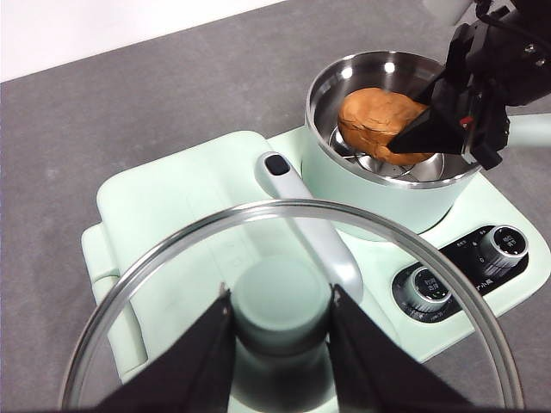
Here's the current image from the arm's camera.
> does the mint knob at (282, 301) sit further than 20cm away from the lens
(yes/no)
no
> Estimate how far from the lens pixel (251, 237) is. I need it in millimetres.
Depth: 318mm.
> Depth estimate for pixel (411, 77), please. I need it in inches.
The depth is 14.3in.
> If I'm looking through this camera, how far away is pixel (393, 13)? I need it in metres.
It's roughly 0.661m from the lens.
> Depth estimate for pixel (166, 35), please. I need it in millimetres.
Looks like 616mm.
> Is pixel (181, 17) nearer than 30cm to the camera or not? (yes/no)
no
